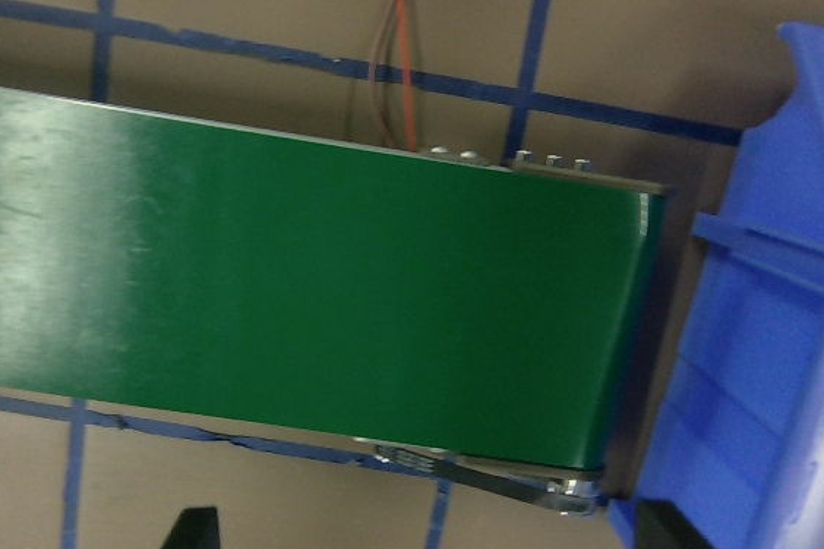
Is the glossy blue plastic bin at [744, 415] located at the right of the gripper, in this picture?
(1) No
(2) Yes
(2) Yes
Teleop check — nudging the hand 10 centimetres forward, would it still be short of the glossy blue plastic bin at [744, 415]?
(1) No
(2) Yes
(2) Yes
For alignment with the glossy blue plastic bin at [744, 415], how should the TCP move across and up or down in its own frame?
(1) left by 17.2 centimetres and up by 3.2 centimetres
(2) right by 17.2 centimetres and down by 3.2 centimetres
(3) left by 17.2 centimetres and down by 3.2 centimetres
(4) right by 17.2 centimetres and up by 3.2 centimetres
(2) right by 17.2 centimetres and down by 3.2 centimetres
